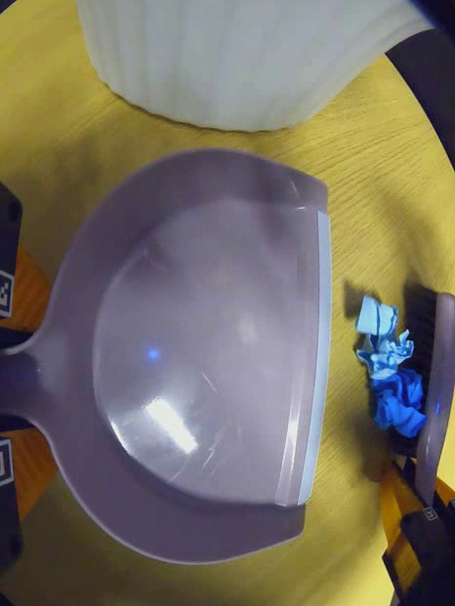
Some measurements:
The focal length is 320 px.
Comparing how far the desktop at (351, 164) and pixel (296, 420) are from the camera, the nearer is pixel (296, 420).
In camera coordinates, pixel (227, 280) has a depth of 0.169 m.
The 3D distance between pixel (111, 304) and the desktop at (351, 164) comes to 0.234 m.
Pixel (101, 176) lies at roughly 0.176 m from the camera.
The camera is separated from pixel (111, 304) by 0.147 m.
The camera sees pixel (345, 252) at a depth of 0.215 m.
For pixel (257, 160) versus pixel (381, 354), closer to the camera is pixel (257, 160).
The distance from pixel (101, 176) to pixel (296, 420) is 0.203 m.
